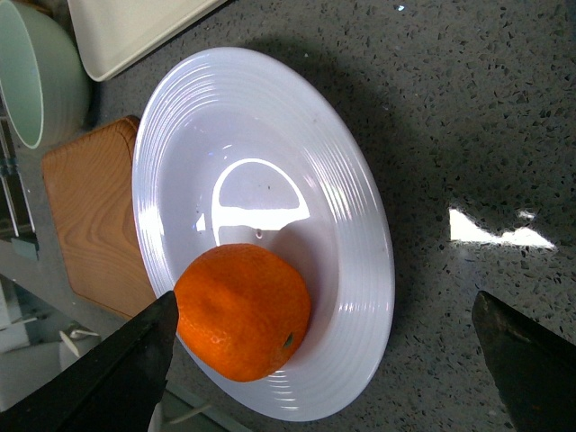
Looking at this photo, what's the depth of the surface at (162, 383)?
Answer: 91 millimeters
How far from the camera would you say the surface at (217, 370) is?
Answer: 181 millimeters
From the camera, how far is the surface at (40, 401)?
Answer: 62 millimeters
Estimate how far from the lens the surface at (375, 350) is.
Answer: 158 millimeters
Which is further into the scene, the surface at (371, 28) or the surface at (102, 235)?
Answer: the surface at (102, 235)
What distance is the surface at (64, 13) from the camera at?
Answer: 363 millimeters
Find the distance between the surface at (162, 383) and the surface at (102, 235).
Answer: 360 millimeters
